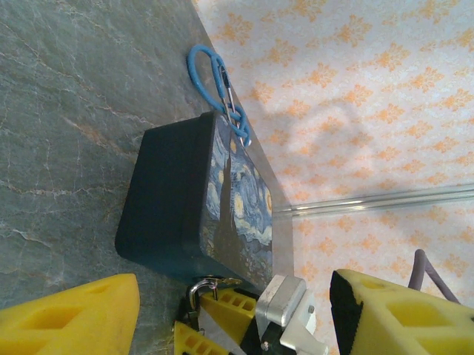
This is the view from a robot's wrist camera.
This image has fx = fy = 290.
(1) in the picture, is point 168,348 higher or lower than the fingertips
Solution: lower
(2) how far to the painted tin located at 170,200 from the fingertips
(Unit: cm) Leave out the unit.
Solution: 13.2
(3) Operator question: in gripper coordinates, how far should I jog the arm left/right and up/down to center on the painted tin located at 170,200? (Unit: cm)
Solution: 4.9 to the left, 3.6 down
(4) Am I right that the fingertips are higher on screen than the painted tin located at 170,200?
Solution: no
